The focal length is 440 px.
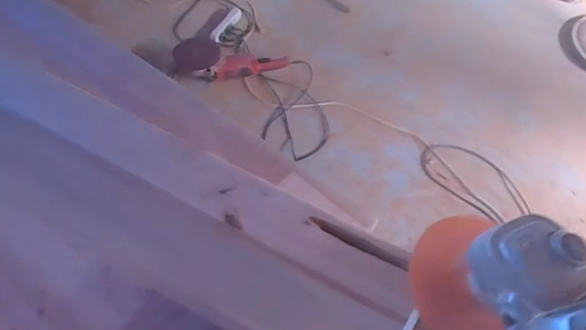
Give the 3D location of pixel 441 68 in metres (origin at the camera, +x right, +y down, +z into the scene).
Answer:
(0.623, -0.408, 1.854)

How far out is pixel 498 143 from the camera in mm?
1658

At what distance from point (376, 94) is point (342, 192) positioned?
0.50m

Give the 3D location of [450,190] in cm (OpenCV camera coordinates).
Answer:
(55.1, 9.0, 153.7)

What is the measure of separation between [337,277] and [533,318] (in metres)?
0.12

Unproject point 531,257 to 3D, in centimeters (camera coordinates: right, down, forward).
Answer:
(12.0, 4.6, 22.2)

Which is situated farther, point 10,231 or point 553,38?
point 553,38

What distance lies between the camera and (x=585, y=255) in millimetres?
222

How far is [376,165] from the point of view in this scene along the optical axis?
1.54 metres

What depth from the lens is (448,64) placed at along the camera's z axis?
186.5 centimetres

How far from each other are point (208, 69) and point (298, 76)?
1.143ft

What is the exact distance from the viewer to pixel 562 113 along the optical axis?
1689mm

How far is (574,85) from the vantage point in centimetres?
176.9

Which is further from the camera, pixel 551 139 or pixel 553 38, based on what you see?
pixel 553 38

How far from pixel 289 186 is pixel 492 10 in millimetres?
1636

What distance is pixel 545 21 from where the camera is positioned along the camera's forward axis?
196.2 cm

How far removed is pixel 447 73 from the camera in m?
1.85

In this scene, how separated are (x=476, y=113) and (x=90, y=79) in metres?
1.39

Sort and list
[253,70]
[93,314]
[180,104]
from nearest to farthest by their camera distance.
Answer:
1. [93,314]
2. [180,104]
3. [253,70]

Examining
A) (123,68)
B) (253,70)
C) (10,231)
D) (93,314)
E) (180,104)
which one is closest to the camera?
(93,314)

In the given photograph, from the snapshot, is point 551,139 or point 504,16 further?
point 504,16

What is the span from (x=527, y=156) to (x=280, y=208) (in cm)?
155.0

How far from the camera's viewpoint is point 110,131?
111.9cm
